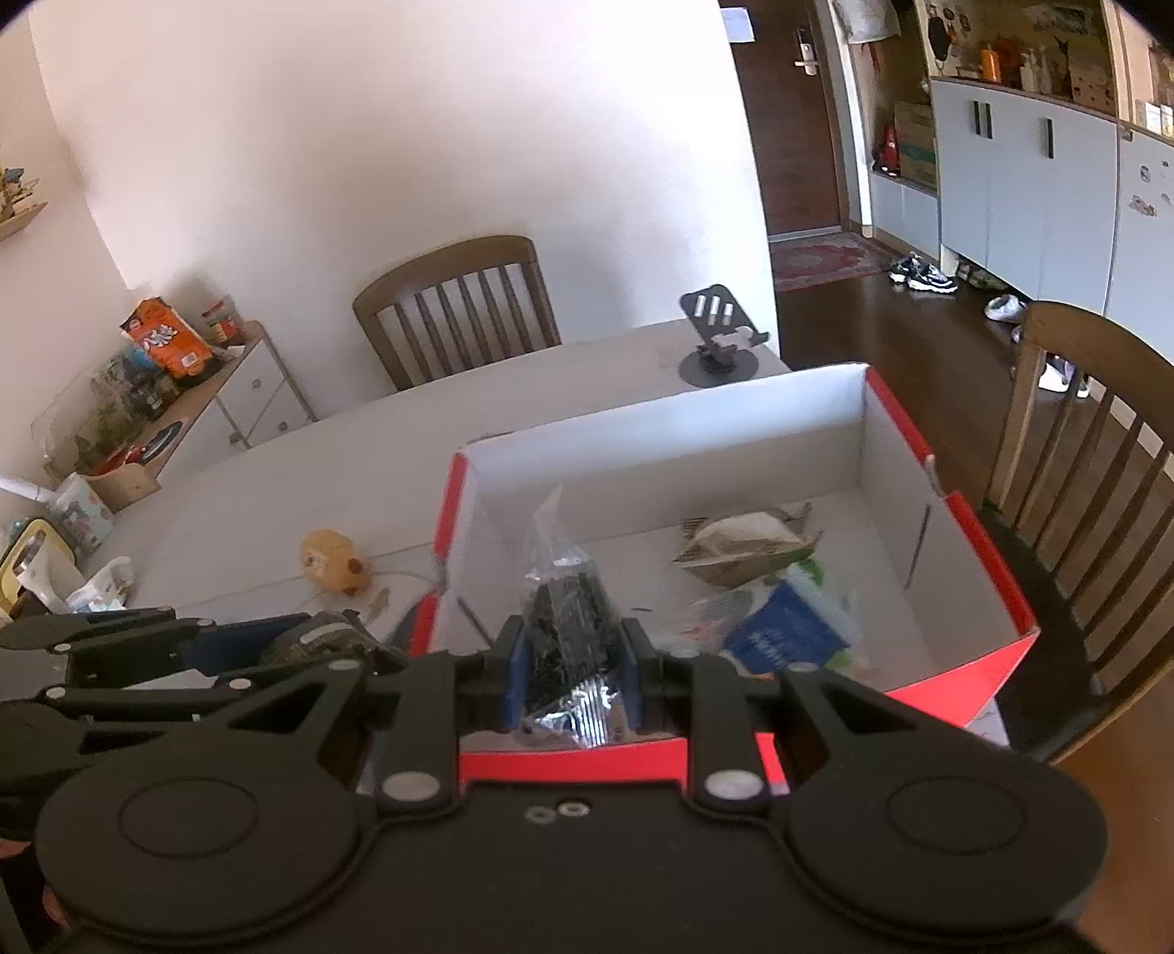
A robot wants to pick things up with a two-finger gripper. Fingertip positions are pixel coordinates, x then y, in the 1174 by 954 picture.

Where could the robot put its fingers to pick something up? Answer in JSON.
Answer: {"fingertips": [[318, 600], [359, 542]]}

